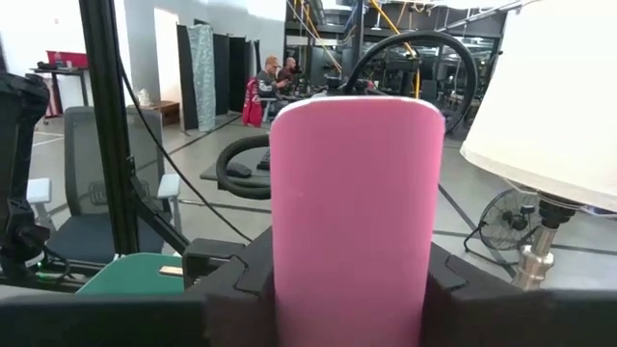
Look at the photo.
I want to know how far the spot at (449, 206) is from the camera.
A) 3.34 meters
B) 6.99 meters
A
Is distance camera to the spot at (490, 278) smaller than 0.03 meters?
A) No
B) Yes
A
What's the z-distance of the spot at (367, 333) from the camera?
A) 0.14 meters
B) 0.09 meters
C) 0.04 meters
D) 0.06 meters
D
